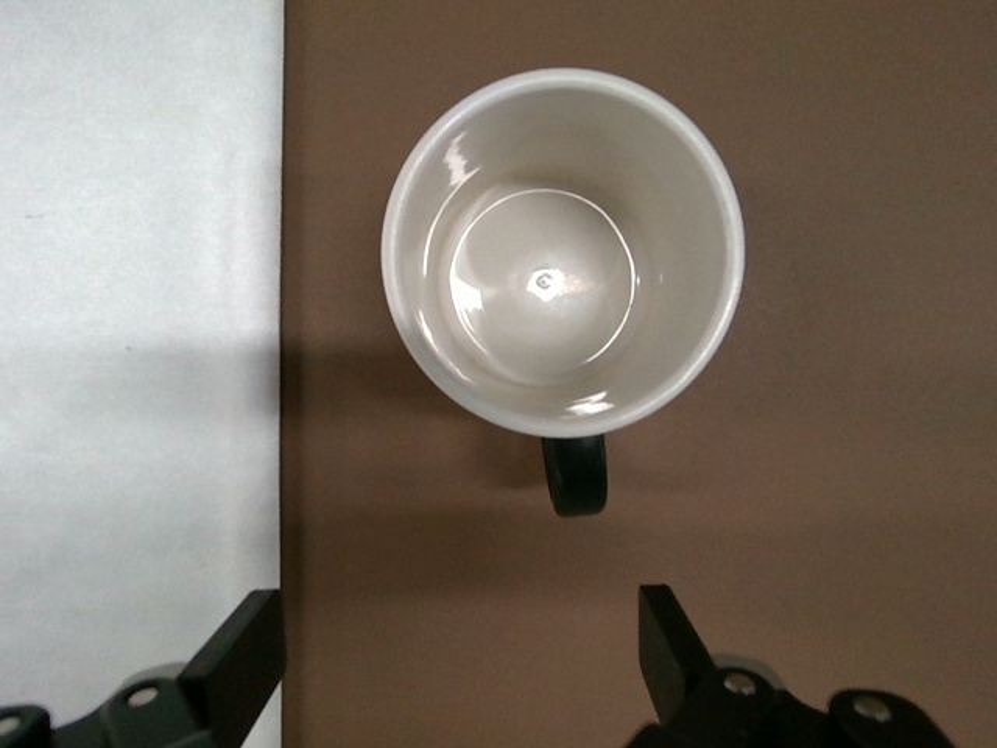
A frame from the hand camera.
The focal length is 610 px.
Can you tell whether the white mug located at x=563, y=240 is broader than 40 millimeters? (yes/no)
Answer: Yes.
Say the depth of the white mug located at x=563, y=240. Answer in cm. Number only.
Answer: 23.5
